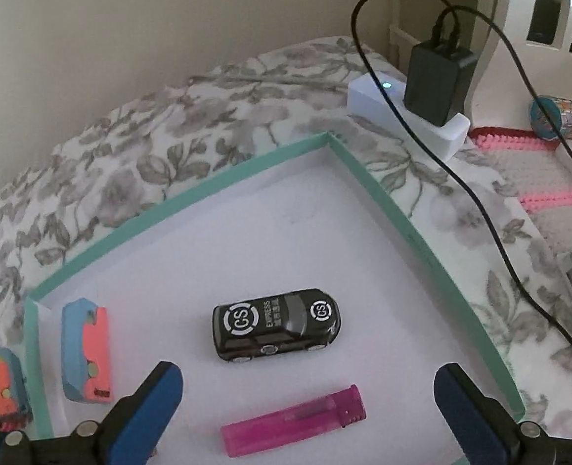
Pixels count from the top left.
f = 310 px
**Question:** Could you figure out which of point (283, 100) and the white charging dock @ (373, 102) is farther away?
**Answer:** Point (283, 100).

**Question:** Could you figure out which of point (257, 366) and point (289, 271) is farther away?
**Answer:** Point (289, 271).

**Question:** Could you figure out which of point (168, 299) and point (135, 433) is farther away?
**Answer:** Point (168, 299).

